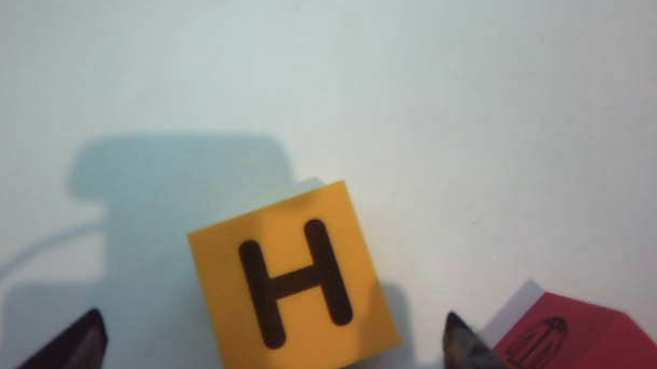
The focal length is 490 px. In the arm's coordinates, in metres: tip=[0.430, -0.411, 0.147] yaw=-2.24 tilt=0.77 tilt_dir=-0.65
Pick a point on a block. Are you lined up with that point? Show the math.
Block: pixel (294, 297)
Where the gripper would land if lowered vertically: (288, 309)
Gap right in the image ~ 0.002 m
Gap up in the image ~ 0.004 m
Image right, in the arm's axes = (cos(yaw), sin(yaw)) = (cos(-2.24), sin(-2.24)) = (-0.620, -0.784)
Image up, in the arm's axes = (-sin(yaw), cos(yaw)) = (0.784, -0.620)
Move = gap right * image right + gap up * image up = 0.002 * (-0.620, -0.784) + 0.004 * (0.784, -0.620) = (0.002, -0.004) m
Target = tip + move = (0.430, -0.411) + (0.002, -0.004) = (0.432, -0.415) m
Length of the move = sqrt(0.002**2 + (-0.004)**2) = 0.004 m
Lined up (within 0.02 m)? 0.004 < 0.02, so yes
